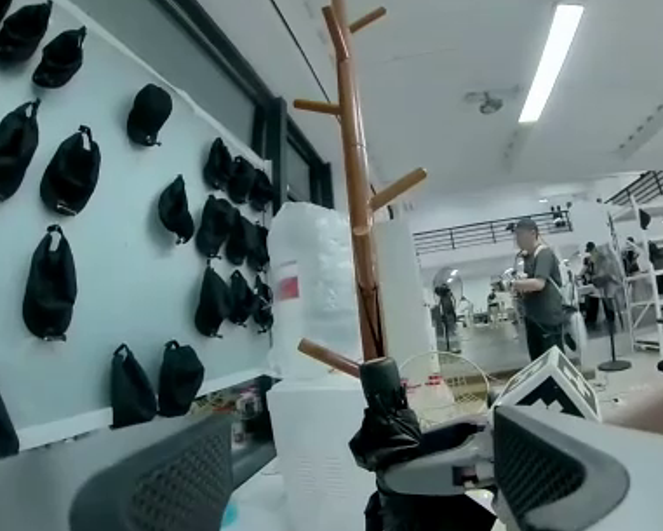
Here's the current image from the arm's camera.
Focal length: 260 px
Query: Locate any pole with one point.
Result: 364,185
